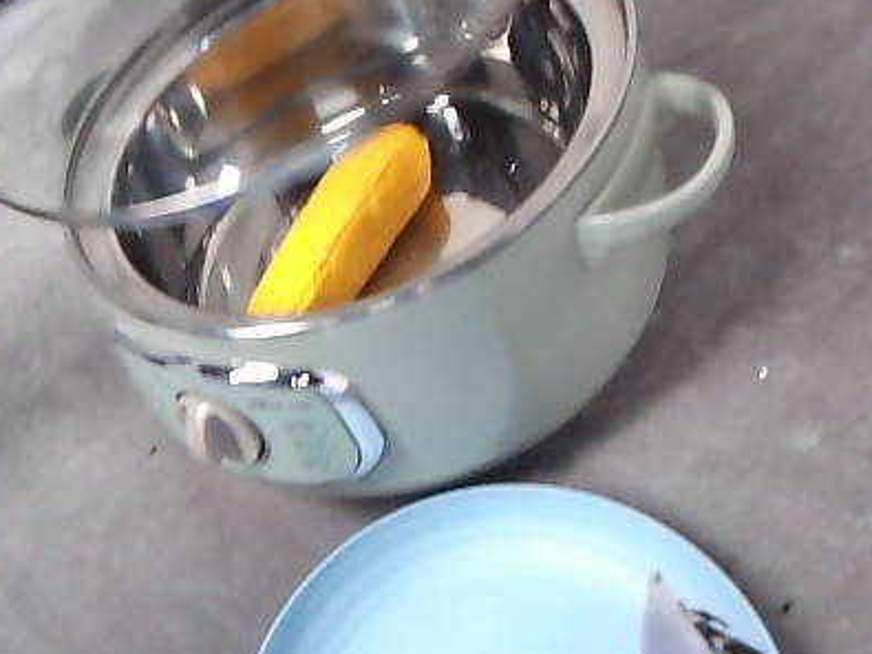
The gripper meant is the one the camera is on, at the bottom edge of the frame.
Prompt: How far is the corn seen at (367,195) from the fingertips, broken down into sideways, up-down and forward-back? Roughly is fine. Write numbers in words.
Response: right three centimetres / up one centimetre / forward thirty-three centimetres

Prompt: What left-right and up-down translation of the end effector aligns it with the lid seen at (210,60), leaving depth alone? Roughly is fine. Write numbers in words.
Response: left four centimetres / up seven centimetres

Prompt: If the hand keeps moving straight where it points, how far until the fingertips are level with the lid seen at (210,60)? Roughly is fine. Write numbers in words.
Response: thirty-eight centimetres

